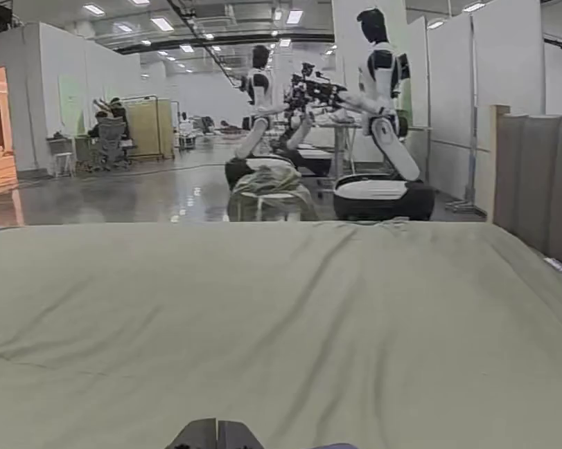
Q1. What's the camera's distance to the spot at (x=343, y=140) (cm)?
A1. 451.7 centimetres

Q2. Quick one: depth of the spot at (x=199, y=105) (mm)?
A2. 8104 millimetres

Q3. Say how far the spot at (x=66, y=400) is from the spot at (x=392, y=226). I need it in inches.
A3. 39.0 inches

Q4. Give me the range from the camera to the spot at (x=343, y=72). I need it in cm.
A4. 596.2 centimetres

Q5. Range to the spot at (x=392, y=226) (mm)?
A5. 1156 millimetres

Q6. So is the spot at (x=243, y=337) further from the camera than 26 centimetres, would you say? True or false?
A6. True

